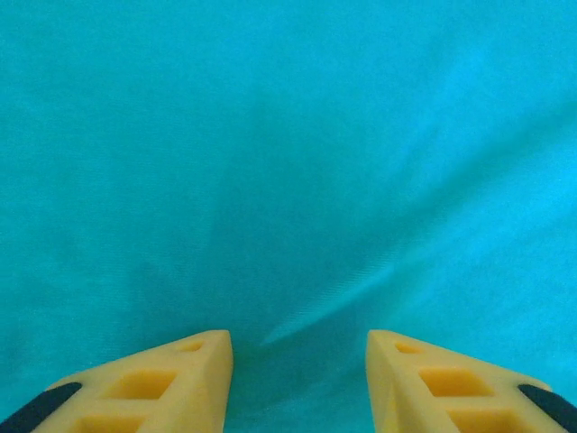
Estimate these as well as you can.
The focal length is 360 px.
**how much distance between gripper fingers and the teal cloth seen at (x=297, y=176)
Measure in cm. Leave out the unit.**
4.7

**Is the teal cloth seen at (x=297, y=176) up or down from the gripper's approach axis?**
up

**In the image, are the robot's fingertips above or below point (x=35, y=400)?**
above

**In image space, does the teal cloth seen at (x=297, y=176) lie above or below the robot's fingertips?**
above

